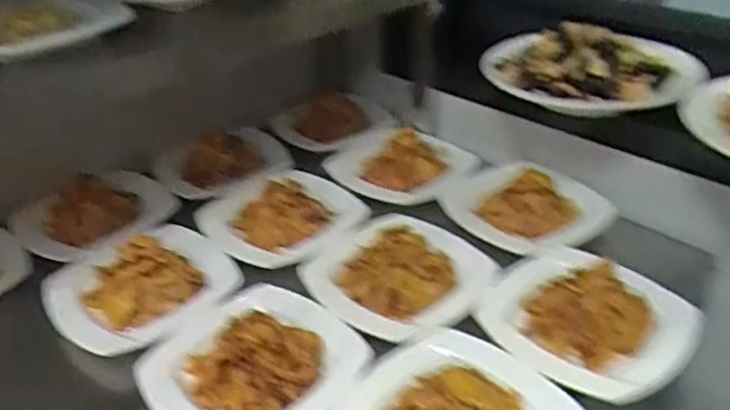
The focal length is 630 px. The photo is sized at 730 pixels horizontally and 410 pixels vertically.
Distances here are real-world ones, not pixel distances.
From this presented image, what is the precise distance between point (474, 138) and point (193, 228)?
49.9cm

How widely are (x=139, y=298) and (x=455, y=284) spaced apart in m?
0.356

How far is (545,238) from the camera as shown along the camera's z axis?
0.804 m

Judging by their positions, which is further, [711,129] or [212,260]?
[212,260]

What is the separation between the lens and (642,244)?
0.822 meters

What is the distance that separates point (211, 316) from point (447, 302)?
0.263m

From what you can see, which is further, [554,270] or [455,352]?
[554,270]

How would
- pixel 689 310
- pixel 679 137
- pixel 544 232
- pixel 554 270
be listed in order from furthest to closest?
pixel 679 137
pixel 544 232
pixel 554 270
pixel 689 310

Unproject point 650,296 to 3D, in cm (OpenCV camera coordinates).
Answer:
(30.3, 9.7, 66.5)

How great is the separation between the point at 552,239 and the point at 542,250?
0.150 ft

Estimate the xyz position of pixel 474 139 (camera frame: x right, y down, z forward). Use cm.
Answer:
(18.6, -11.1, 106.6)

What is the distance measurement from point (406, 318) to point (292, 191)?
240mm

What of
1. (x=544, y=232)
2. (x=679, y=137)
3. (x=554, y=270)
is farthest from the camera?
(x=679, y=137)

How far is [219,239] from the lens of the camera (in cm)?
80.2

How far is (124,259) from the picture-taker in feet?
2.357

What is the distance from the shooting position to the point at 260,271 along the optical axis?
755 millimetres

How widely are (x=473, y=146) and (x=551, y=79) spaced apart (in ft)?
1.076

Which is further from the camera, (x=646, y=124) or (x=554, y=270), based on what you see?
(x=646, y=124)

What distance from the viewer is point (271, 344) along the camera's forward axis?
0.599m

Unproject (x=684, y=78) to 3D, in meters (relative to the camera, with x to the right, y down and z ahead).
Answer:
(0.380, -0.150, 0.745)

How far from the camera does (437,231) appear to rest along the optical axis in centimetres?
79.8

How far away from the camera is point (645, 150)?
0.958m

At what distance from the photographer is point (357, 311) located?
683 mm
